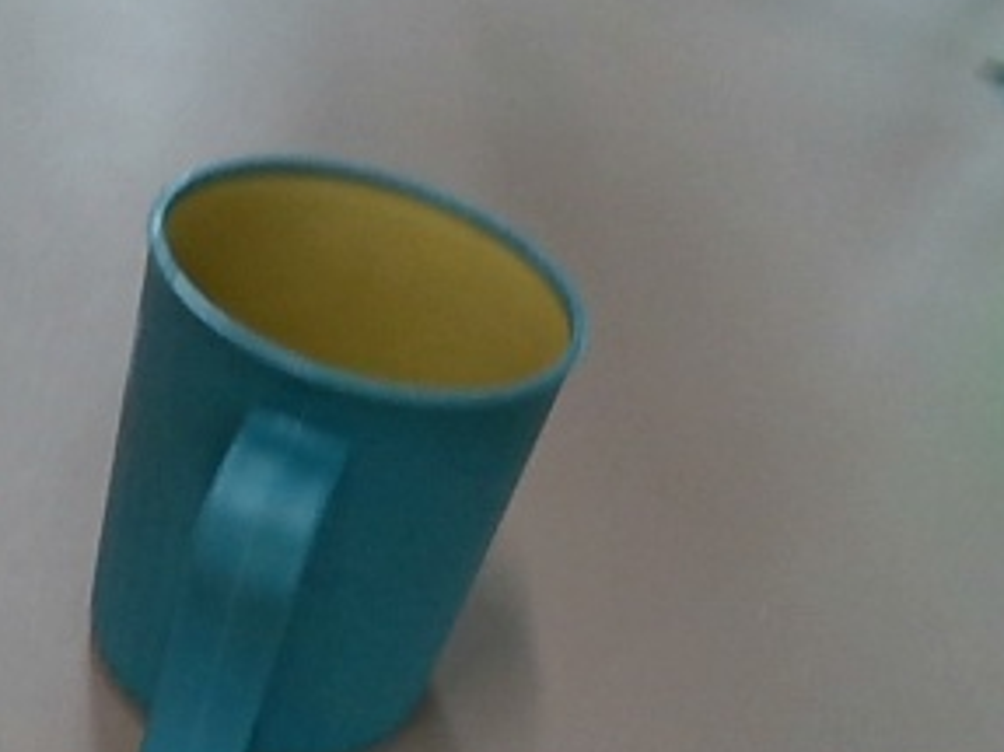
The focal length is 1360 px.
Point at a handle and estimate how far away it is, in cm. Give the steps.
Pixel: (260, 515)
Opposite edges: (183, 596), (283, 628)
Apparent size = sqrt((283 - 183)**2 + (628 - 596)**2) = 105 px
Real size ~ 1.7 cm
Distance from the camera = focal length * real size / apparent size = 1360 * 1.7 / 105 = 22.0 cm
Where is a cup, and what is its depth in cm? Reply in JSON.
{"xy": [393, 438], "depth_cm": 22.1}
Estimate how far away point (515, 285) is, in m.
0.264
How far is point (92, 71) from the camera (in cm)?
50.9
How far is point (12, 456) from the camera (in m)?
0.324
